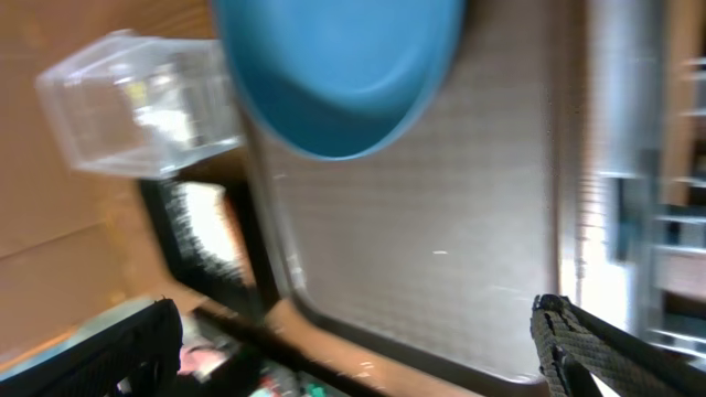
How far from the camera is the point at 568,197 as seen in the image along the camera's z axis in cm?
20.6

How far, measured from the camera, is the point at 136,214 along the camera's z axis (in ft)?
2.340

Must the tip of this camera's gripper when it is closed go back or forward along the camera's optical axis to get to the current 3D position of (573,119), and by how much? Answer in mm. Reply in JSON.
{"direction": "forward", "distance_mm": 96}

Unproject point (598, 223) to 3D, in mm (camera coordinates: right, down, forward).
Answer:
(140, 15, 200)

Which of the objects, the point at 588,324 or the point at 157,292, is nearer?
the point at 588,324

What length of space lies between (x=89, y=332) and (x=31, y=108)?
20.79 inches

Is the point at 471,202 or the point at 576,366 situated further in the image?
the point at 471,202

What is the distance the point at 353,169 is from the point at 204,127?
0.523ft

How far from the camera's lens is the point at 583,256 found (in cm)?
21.2

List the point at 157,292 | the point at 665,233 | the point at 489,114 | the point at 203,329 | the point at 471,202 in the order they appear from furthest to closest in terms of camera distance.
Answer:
the point at 157,292, the point at 203,329, the point at 471,202, the point at 489,114, the point at 665,233

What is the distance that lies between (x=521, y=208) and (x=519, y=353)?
0.119 meters

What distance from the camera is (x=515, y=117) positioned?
0.216 metres

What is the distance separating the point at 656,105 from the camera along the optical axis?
16.3 centimetres

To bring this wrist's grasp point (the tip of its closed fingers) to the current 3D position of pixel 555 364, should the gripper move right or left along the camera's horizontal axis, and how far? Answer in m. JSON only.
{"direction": "right", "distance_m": 0.047}

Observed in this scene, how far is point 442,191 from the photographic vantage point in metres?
0.265

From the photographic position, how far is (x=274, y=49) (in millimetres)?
304

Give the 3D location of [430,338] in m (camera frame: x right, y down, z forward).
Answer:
(0.074, 0.128, 0.324)

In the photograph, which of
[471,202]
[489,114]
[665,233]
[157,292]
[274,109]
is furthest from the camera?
[157,292]

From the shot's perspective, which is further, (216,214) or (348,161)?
(216,214)

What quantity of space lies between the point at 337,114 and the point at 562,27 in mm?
163

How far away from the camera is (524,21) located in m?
0.197

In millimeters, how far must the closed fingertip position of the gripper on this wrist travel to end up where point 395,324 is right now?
273

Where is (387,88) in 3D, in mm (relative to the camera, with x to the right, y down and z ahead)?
(28, -79, 262)

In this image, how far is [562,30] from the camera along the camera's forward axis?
18.5 centimetres

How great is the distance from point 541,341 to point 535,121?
0.159 meters

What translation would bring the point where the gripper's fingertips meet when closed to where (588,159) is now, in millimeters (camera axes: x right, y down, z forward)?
(130, -55, 99)

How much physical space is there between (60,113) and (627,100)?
0.639 meters
